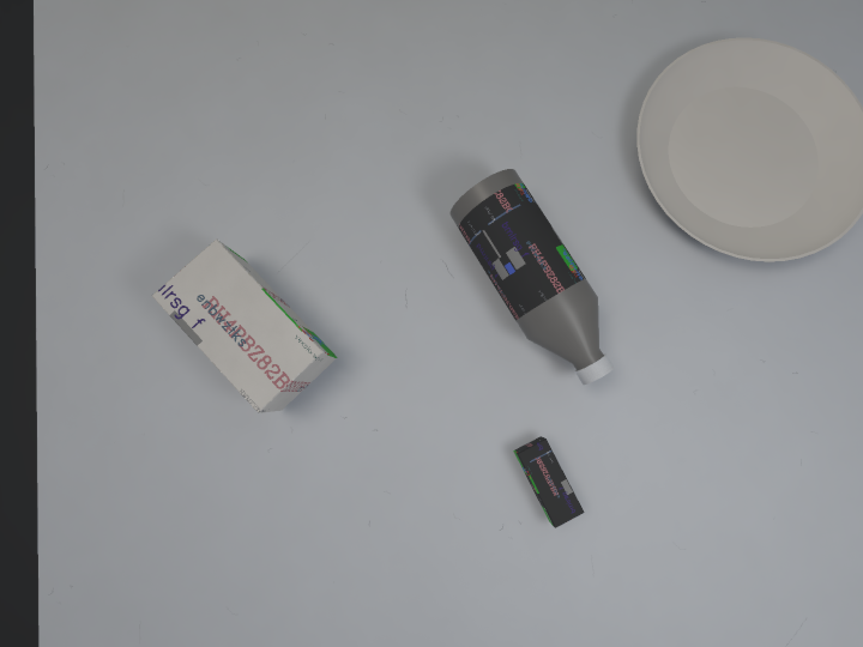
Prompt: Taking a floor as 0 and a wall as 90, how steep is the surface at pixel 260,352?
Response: 0°

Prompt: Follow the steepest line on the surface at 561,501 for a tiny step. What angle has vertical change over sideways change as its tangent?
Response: 0°

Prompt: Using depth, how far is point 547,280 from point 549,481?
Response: 6.7in

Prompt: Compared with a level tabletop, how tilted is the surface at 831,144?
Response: 23°

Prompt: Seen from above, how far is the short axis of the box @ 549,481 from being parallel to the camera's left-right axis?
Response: 29°

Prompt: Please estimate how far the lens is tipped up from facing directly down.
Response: 9°

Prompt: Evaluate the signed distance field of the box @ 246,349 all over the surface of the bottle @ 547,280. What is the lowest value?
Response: 6.0in

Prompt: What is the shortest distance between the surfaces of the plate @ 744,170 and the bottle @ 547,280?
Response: 4.2in

